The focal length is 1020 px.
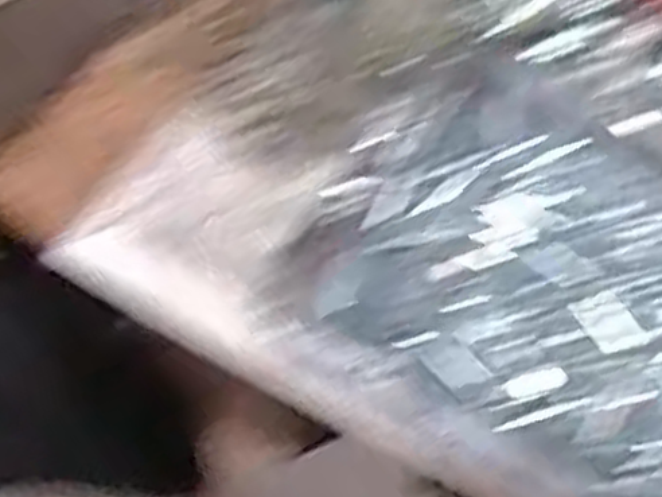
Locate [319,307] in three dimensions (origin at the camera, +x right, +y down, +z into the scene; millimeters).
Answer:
(-4, 24, 429)

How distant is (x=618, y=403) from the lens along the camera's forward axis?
40.3 cm

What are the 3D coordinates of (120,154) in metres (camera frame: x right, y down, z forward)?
(-0.098, -0.045, 0.493)

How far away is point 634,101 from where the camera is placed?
0.47m

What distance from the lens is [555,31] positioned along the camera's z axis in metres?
0.49

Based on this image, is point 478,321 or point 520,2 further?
point 520,2

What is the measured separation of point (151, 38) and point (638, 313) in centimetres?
28.0

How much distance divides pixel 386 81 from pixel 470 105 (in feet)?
0.15

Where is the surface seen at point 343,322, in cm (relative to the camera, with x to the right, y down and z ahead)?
(0.6, 3.0, 42.5)

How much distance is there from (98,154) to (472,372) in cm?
21.0

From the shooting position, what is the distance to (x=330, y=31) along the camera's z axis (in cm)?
52.6

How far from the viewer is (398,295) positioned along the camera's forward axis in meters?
0.43

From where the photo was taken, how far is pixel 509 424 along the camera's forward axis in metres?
0.40

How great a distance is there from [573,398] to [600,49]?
6.79 inches

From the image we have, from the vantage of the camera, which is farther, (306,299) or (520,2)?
(520,2)

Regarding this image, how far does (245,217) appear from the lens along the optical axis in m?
0.46

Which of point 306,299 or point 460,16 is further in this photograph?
point 460,16

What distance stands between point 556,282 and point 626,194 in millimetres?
58

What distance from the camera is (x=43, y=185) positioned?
484 millimetres

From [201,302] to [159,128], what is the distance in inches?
4.03

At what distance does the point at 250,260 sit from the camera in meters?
0.44
